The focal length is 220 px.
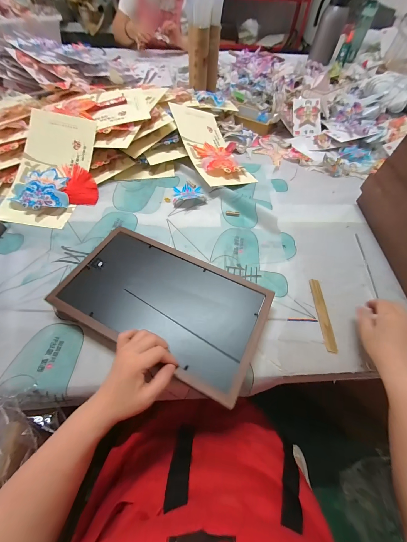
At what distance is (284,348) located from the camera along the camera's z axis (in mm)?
386

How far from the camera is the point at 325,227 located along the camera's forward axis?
1.854 feet

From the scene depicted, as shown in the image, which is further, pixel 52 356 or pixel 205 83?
pixel 205 83

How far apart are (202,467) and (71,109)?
2.912ft

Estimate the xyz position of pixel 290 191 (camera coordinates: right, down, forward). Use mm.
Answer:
(252, -232, 636)

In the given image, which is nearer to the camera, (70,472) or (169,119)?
(70,472)

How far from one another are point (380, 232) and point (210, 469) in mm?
603

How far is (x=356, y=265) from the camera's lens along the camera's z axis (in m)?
0.498

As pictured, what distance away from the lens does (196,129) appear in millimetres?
688

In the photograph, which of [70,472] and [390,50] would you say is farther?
[390,50]

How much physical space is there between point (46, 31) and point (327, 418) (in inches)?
92.40

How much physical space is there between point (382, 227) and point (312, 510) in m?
0.562

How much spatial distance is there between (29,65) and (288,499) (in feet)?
4.606

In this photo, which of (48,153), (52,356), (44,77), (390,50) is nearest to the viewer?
(52,356)

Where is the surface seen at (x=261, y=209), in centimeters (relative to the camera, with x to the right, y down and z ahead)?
(14.0, -14.8, 52.7)

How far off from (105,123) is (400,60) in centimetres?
157.0

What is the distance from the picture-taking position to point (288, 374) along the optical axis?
363 millimetres

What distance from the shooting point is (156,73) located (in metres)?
1.078

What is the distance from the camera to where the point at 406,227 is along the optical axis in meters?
0.442

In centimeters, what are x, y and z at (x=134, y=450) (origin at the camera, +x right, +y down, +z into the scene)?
(-13.2, 34.3, 41.8)

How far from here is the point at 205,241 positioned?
1.690ft

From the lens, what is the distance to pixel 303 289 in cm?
45.1

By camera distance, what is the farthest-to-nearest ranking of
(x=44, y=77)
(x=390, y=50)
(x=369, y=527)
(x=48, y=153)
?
(x=390, y=50)
(x=44, y=77)
(x=369, y=527)
(x=48, y=153)
